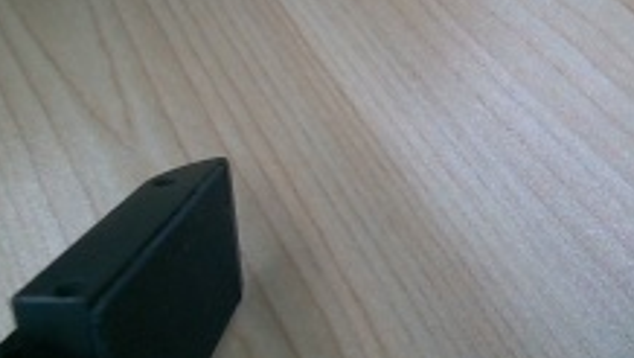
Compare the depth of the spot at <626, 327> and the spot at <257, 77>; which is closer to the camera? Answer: the spot at <626, 327>
